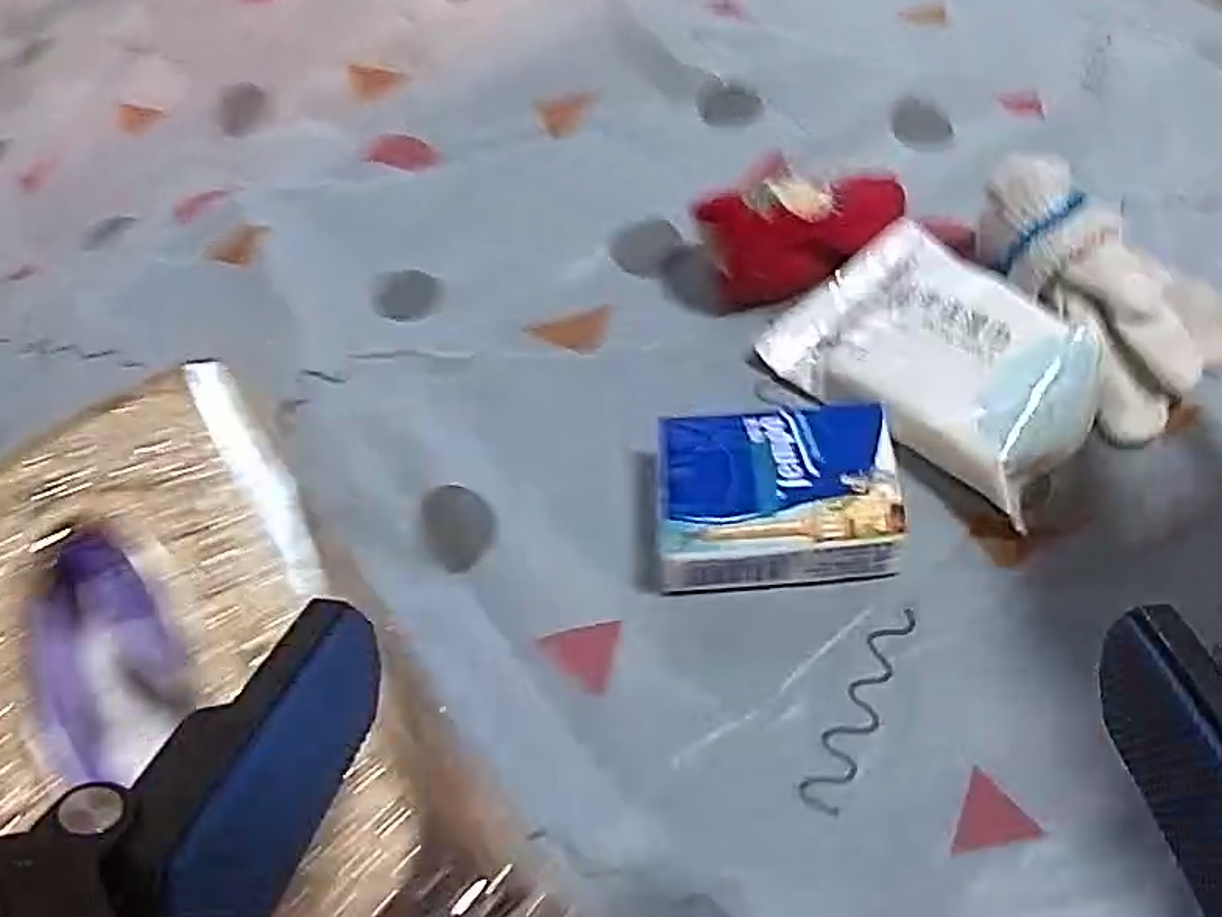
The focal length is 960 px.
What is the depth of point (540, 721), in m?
0.26
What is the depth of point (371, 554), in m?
0.30
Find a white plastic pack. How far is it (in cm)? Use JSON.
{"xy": [926, 348], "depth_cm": 32.4}
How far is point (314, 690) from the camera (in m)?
0.09
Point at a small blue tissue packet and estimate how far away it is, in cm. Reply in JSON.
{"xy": [778, 504], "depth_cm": 28.6}
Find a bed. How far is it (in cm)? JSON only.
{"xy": [1137, 60], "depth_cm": 50.0}
